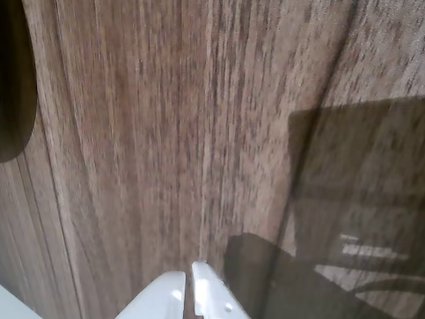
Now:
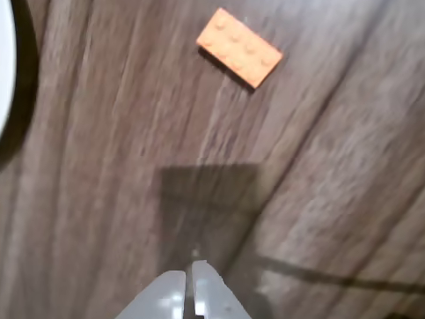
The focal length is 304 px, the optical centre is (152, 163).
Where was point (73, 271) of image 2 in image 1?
[118, 231]
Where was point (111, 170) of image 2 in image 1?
[118, 102]
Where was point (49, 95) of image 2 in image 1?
[39, 29]
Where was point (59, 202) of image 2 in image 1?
[84, 154]
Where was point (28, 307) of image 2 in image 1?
[93, 270]
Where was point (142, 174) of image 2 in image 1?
[151, 96]
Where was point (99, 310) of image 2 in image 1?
[153, 273]
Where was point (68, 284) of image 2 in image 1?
[117, 244]
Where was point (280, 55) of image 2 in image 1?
out of view
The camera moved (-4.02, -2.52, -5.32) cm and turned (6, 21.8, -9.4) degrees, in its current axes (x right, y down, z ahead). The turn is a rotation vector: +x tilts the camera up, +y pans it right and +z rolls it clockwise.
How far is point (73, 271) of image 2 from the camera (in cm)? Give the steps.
Same point in image 1: (118, 231)
Lens distortion: small
With the camera's turn undone = (118, 231) rotated by (-6, -21.8, 9.4) degrees = (-30, 259)
Disparity in x = -30 − 73 = -103 px
Pixels from centre = -30 − 152 = -182 px
Depth = (focal length × move right − pixels from centre × move ahead) ÷ disparity = (304 × (-4.02) − (-182) × (-5.32)) ÷ (-103) = (-1222.08 − 968.24) ÷ (-103) = -2190.32 ÷ (-103) = 21.3 cm
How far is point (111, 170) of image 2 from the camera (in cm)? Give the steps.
Same point in image 1: (118, 102)
Lens distortion: small
With the camera's turn undone = (118, 102) rotated by (-6, -21.8, 9.4) degrees = (1, 114)
Disparity in x = 1 − 111 = -110 px
Pixels from centre = 1 − 152 = -151 px
Depth = (focal length × move right − pixels from centre × move ahead) ÷ disparity = (304 × (-4.02) − (-151) × (-5.32)) ÷ (-110) = (-1222.08 − 803.32) ÷ (-110) = -2025.4 ÷ (-110) = 18.4 cm
